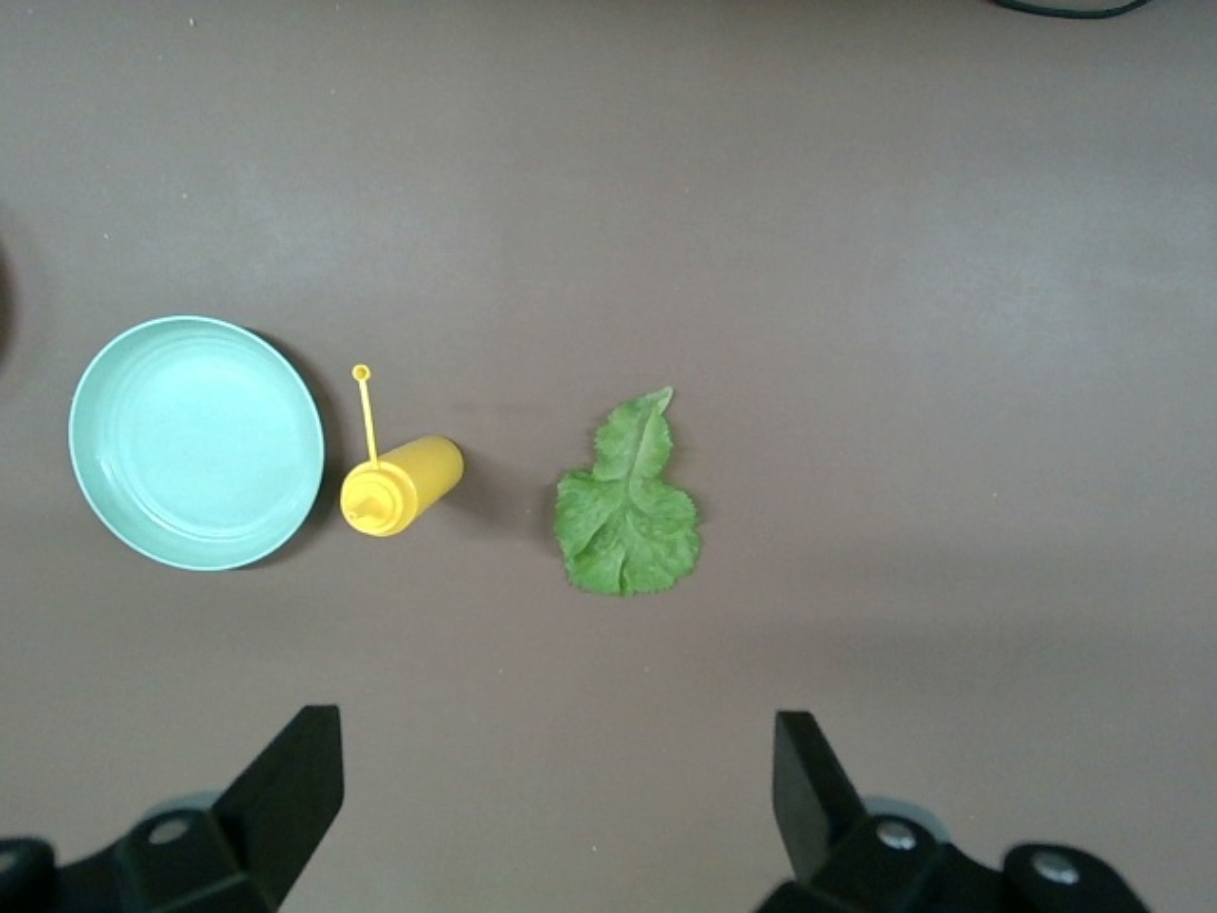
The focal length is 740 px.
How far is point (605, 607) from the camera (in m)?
0.61
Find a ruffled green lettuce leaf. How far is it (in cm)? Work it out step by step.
Location: (626, 505)
Edges: (604, 422), (641, 592)
Apparent size = √((641 - 604)² + (592 - 422)²) = 174 px
Real size ≈ 14.1 cm
Distance = focal length · real size / apparent size = 740 · 14.1 / 174 = 60.0 cm
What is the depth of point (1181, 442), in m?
0.58
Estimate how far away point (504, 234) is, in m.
0.56
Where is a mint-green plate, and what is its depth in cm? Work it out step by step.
Location: (193, 440)
Edges: (103, 349), (290, 536)
Apparent size = √((290 - 103)² + (536 - 349)²) = 264 px
Real size ≈ 20.0 cm
Distance = focal length · real size / apparent size = 740 · 20.0 / 264 = 56.1 cm
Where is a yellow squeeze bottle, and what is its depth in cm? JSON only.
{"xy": [404, 484], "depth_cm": 44.9}
